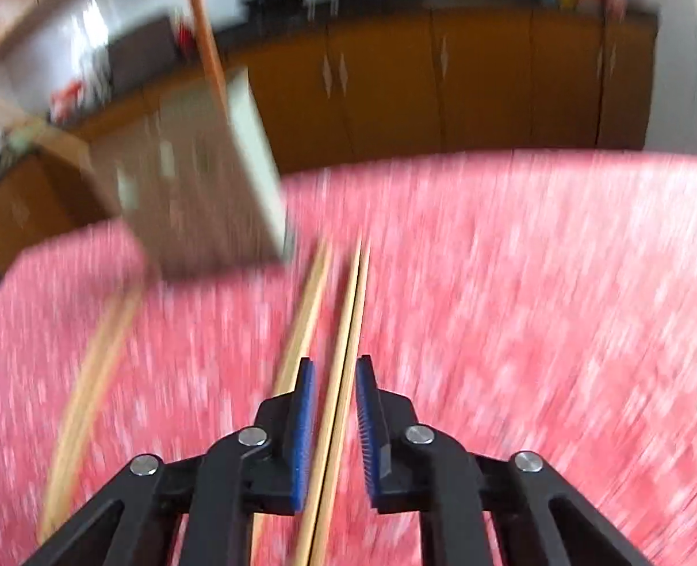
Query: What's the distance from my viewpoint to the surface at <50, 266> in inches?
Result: 15.4 inches.
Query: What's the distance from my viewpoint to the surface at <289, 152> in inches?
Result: 54.0 inches.
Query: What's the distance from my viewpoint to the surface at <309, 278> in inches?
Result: 10.6 inches.
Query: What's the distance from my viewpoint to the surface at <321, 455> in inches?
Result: 6.8 inches.
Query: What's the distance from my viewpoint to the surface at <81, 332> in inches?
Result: 11.0 inches.
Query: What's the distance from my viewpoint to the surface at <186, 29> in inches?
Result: 51.5 inches.
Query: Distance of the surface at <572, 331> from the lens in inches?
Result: 7.8 inches.
